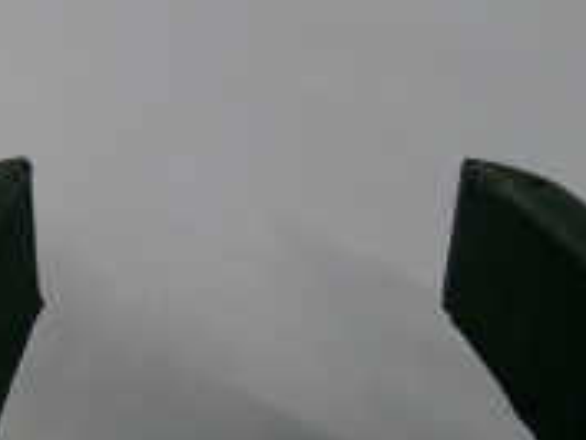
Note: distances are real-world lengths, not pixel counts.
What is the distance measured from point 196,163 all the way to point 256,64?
0.040 m

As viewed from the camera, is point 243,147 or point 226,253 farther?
point 243,147

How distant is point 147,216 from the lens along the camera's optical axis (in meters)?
0.146

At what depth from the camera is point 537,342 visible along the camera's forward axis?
86 millimetres

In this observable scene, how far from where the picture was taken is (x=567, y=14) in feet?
0.728

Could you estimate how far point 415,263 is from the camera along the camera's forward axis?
0.495 ft

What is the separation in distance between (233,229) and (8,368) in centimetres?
7.0

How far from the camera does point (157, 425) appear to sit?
11.8cm

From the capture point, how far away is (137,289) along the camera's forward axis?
0.135 m

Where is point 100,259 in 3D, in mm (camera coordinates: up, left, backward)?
(-8, 38, -137)

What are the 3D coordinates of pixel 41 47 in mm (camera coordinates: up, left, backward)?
(44, 64, -175)

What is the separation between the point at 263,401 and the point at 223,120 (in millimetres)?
70

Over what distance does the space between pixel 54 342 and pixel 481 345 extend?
7.1cm

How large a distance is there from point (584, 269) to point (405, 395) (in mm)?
59

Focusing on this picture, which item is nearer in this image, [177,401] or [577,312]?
[577,312]

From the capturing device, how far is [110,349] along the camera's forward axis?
0.126 m

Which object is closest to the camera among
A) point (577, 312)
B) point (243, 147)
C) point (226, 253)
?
point (577, 312)

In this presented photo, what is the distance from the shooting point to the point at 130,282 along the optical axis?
0.135 m

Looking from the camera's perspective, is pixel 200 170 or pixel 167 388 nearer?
pixel 167 388

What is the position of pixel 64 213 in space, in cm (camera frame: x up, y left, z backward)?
(0.1, 4.7, -14.3)

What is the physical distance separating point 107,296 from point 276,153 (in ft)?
0.174

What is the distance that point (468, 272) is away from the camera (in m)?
0.100

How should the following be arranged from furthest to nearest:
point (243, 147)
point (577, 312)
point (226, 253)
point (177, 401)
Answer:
1. point (243, 147)
2. point (226, 253)
3. point (177, 401)
4. point (577, 312)
